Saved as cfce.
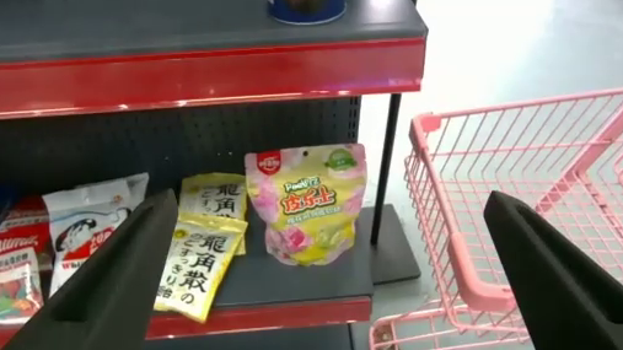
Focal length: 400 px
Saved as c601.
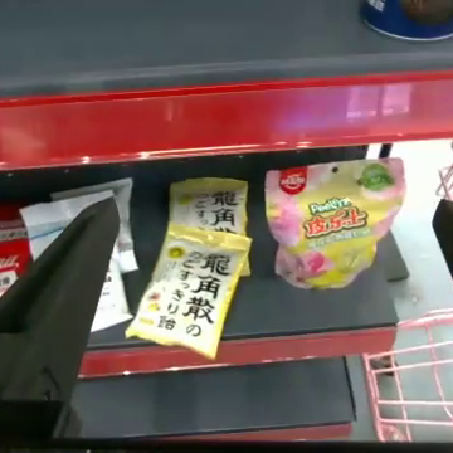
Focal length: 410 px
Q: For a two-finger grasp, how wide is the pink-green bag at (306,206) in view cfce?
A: approximately 6.2 in
